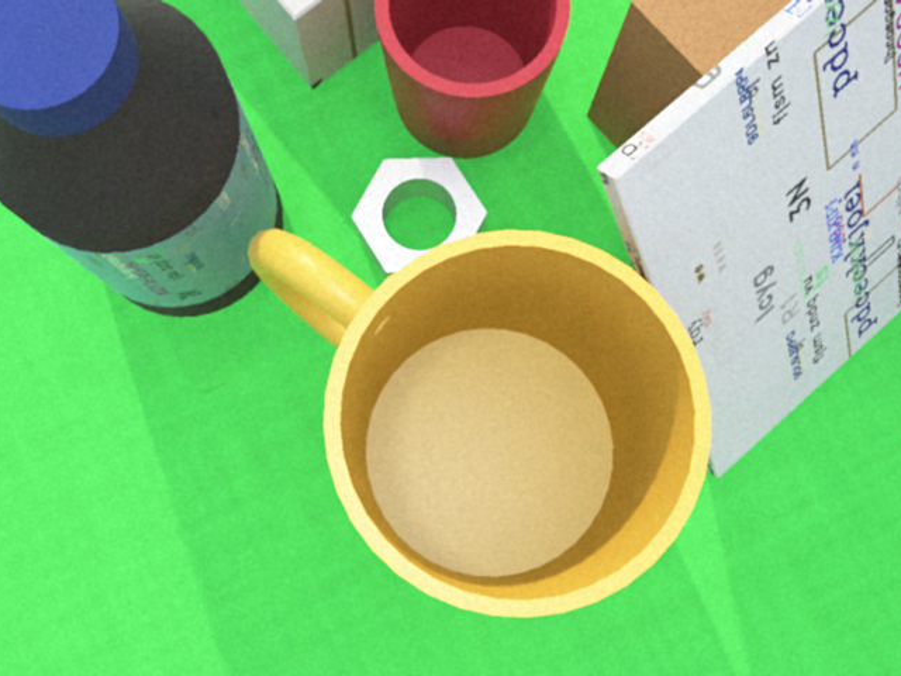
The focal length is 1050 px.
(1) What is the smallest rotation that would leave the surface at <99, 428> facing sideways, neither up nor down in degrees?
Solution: 90
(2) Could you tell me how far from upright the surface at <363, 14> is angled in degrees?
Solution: 0
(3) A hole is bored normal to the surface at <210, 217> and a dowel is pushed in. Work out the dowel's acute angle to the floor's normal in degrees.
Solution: 90
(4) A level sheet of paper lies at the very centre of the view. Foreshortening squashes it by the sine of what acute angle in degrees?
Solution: 80
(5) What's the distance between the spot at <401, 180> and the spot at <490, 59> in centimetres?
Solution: 5
